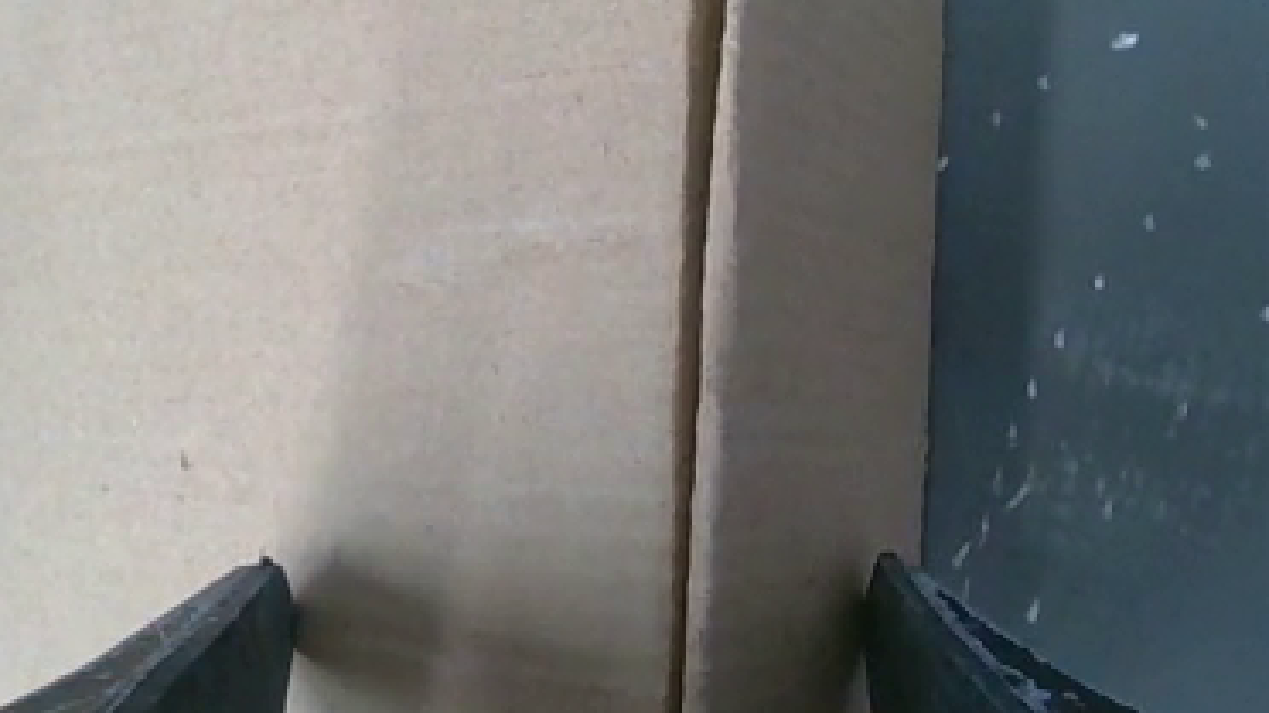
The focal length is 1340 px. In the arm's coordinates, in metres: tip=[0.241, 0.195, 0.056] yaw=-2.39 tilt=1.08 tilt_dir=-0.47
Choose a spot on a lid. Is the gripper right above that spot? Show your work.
Lid: pixel (141, 97)
Spot straight below the gripper: (580, 595)
Offset right in the image ≈ -0.054 m
Offset up in the image ≈ 0.061 m
Image right, in the arm's axes = (cos(yaw), sin(yaw)) = (cos(-2.39), sin(-2.39)) = (-0.731, -0.683)
Image up, in the arm's axes = (-sin(yaw), cos(yaw)) = (0.683, -0.731)
Move = offset right * image right + offset up * image up = -0.054 * (-0.731, -0.683) + 0.061 * (0.683, -0.731) = (0.081, -0.008) m
Goal = tip + move = (0.241, 0.195) + (0.081, -0.008) = (0.322, 0.187) m
Length of the move = sqrt(0.081^2 + (-0.008)^2) = 0.081 m
Lined up (within 0.02 m)? 0.081 >= 0.02, so no
